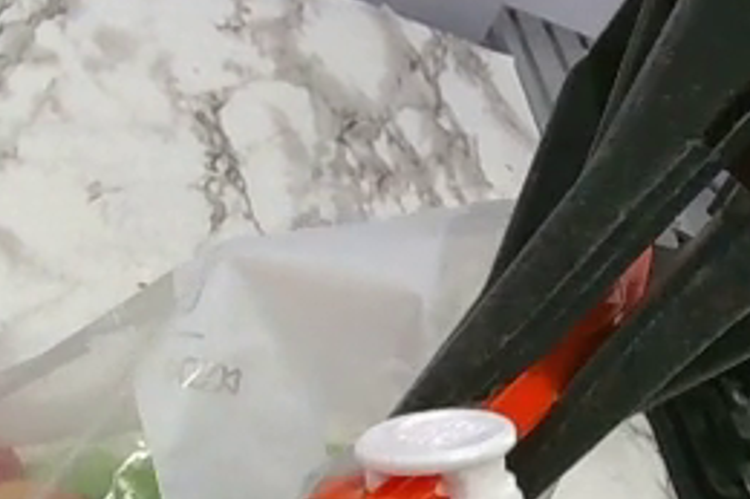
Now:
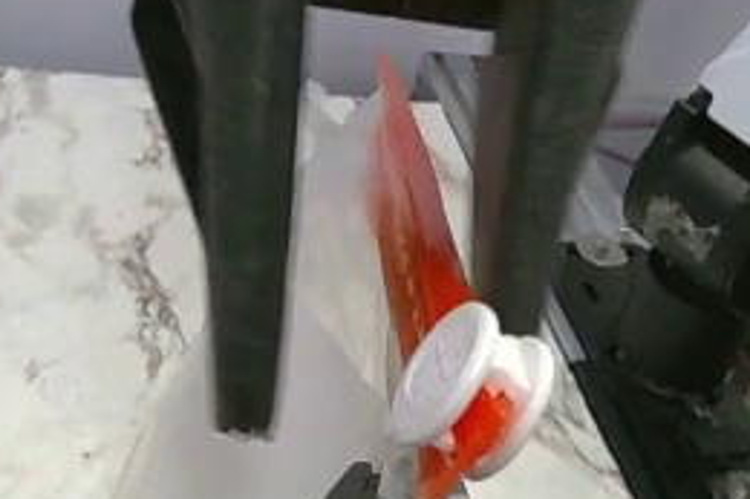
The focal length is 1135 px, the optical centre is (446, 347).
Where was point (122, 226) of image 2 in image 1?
[198, 81]
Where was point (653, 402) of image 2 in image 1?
[693, 379]
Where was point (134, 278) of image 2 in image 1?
[205, 132]
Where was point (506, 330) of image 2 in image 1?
moved
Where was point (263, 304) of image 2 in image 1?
moved
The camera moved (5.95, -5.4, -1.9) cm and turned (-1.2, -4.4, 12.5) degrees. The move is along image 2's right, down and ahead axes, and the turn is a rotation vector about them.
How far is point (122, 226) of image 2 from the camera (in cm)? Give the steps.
Same point in image 1: (198, 81)
Lens distortion: small
Without the rotation = (198, 81) rotated by (1.2, 4.4, -12.5) degrees = (233, 110)
Disparity in y = 110 - 226 = -116 px
Pixels from centre = 110 - 347 = -237 px
Depth = (focal length * move down - pixels from centre * move ahead) / disparity = (1135 * (-5.4) - (-237) * (-1.9)) / (-116) = (-6129 - 450.3) / (-116) = -6579.3 / (-116) = 56.7 cm
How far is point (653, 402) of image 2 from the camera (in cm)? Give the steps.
Same point in image 1: (693, 379)
Lens distortion: small
Without the rotation = (693, 379) rotated by (1.2, 4.4, -12.5) degrees = (784, 291)
Disparity in x = 784 - 653 = 131 px
Pixels from centre = 784 - 446 = 338 px
Depth = (focal length * move right - pixels from centre * move ahead) / disparity = (1135 * 5.95 - 338 * (-1.9)) / 131 = (6753.25 - (-642.2)) / 131 = 7395.45 / 131 = 56.5 cm
